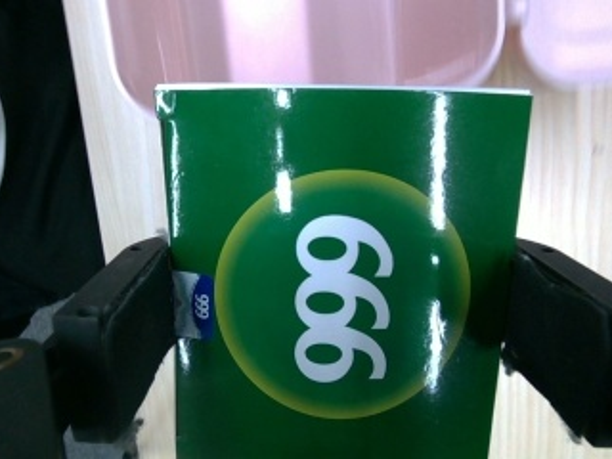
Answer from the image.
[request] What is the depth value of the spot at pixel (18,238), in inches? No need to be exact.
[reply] 14 inches.
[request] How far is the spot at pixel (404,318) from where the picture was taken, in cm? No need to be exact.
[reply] 9 centimetres.
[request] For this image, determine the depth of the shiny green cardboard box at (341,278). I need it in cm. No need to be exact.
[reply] 9 centimetres.
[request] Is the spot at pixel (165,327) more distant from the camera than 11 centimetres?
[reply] No.
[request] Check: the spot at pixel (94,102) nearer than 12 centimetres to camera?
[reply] No.
